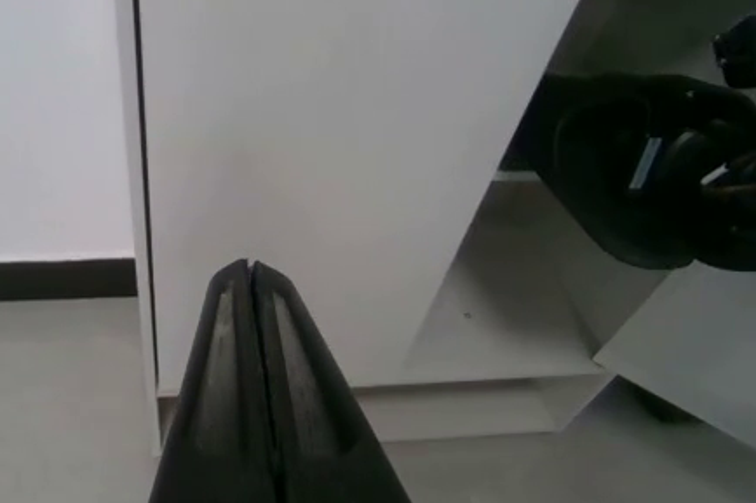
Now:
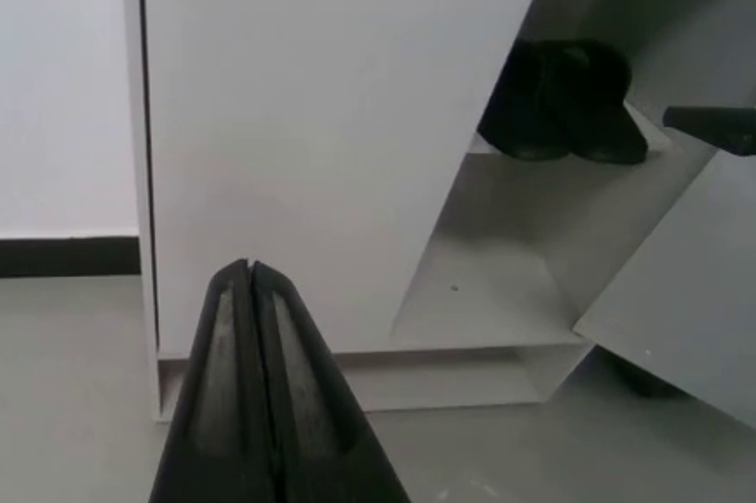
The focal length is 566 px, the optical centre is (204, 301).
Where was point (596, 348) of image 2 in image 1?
[617, 379]
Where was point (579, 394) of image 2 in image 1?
[597, 423]
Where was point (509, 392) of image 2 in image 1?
[524, 421]
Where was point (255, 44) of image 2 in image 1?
[261, 76]
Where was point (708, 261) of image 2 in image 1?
[745, 297]
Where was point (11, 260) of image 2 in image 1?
[4, 284]
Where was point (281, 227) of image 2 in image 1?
[288, 265]
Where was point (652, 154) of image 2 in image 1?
hidden
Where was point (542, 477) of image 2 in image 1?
out of view
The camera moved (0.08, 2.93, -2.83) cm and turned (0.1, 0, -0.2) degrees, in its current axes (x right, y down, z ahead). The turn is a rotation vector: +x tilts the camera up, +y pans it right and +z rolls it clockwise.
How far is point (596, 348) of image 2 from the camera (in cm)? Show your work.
Match in image 1: (617, 379)
Lens distortion: too large to triangulate
Depth by eye ≈ 68.2 cm
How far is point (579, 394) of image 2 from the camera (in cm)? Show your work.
Match in image 1: (597, 423)
Lens distortion: too large to triangulate
Depth by eye ≈ 64.7 cm
